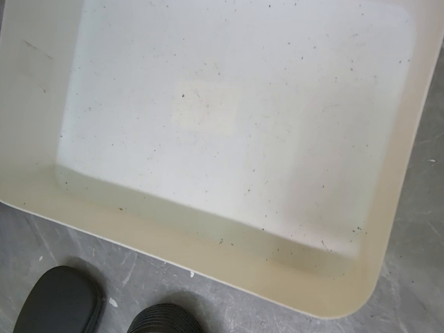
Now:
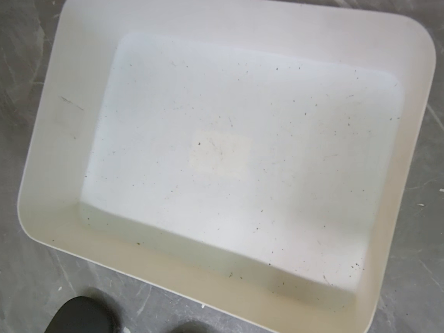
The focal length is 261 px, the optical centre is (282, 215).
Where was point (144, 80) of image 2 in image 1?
[120, 24]
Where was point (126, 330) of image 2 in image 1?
[111, 301]
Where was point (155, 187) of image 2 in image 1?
[137, 147]
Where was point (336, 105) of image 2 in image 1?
[337, 47]
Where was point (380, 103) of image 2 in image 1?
[388, 43]
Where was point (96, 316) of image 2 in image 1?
[79, 287]
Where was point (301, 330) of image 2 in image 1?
[296, 298]
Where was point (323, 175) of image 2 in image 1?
[322, 129]
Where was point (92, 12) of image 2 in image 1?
out of view
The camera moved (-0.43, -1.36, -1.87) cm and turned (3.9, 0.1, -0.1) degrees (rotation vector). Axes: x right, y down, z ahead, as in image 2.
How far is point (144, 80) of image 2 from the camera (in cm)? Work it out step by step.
In image 1: (120, 24)
Lens distortion: small, but non-square pixels can throw off triangulation
Depth ~ 23.2 cm
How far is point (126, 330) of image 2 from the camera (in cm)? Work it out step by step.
In image 1: (111, 301)
Lens distortion: small, but non-square pixels can throw off triangulation
Depth ~ 22.8 cm
